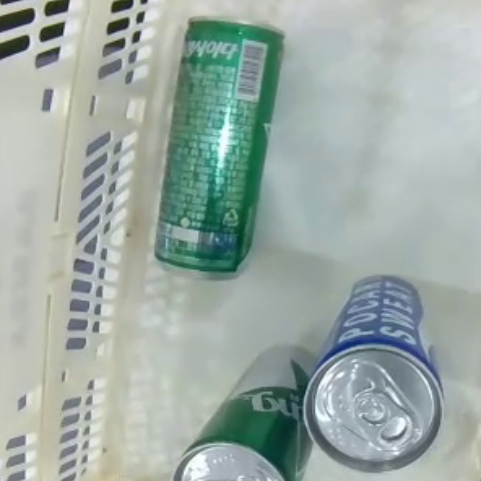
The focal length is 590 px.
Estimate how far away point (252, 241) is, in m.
0.311
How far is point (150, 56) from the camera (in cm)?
30.0
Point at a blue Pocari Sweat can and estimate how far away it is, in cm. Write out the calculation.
Pixel: (374, 389)
Edge pixels: (322, 351), (442, 400)
Size in the image = √((442 - 322)² + (400 - 351)²) = 130 px
Real size ≈ 4.8 cm
Distance = focal length · real size / size in the image = 590 · 4.8 / 130 = 21.8 cm
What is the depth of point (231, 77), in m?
0.263
